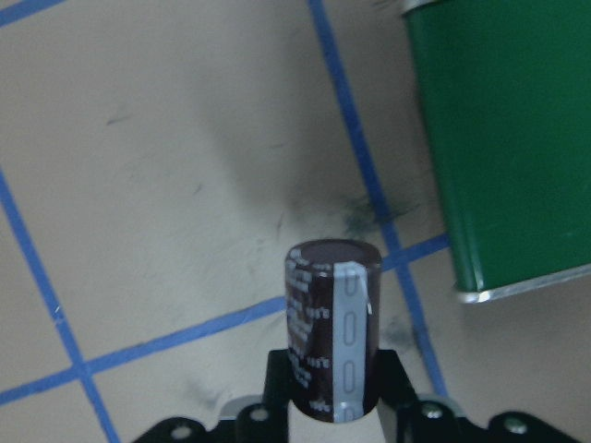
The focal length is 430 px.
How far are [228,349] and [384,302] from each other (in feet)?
0.384

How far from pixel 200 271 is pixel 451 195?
173mm

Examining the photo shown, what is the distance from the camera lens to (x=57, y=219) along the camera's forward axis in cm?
29.5

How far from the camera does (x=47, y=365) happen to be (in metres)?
0.310

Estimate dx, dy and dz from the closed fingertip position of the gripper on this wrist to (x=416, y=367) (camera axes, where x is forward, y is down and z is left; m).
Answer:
(0.150, 0.049, -0.073)

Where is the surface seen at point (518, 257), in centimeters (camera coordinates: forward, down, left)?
(22.7, 1.9, -11.6)

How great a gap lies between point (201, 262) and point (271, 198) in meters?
0.066

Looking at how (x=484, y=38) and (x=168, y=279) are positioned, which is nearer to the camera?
(x=484, y=38)

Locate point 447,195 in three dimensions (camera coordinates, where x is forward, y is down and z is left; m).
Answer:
(0.237, -0.014, -0.082)

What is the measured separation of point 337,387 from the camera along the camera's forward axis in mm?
130

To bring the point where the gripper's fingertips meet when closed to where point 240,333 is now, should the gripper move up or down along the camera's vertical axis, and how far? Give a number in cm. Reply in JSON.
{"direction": "down", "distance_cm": 2.3}

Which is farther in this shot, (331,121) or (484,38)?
(331,121)

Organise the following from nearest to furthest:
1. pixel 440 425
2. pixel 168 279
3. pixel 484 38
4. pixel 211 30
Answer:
pixel 440 425, pixel 484 38, pixel 211 30, pixel 168 279

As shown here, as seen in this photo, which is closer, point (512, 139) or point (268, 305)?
point (512, 139)

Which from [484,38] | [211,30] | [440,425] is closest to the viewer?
[440,425]

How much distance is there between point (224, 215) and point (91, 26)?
5.87 inches

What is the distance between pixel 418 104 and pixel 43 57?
24.8cm

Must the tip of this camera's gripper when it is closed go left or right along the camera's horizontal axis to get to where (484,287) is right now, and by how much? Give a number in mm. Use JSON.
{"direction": "right", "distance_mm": 89}

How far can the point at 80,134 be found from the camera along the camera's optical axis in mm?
287

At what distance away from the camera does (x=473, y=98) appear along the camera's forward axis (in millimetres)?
217

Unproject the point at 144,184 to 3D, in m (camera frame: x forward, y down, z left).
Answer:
(0.291, -0.025, 0.106)

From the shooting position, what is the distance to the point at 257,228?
0.971ft

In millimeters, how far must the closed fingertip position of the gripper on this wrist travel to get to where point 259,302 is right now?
148

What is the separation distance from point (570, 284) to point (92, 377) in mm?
351

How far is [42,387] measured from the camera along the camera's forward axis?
1.023ft

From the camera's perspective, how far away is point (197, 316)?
11.97 inches

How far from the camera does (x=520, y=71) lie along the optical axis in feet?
0.700
